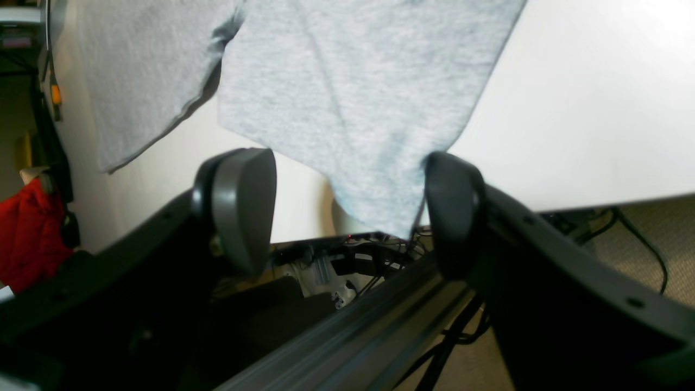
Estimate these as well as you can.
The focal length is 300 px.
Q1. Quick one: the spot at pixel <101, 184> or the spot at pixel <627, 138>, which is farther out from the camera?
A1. spot at pixel <101, 184>

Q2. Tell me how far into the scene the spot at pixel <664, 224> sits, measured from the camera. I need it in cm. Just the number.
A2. 60.6

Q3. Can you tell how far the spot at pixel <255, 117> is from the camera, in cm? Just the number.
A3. 19.1

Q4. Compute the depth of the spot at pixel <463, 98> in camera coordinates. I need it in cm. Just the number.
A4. 10.8

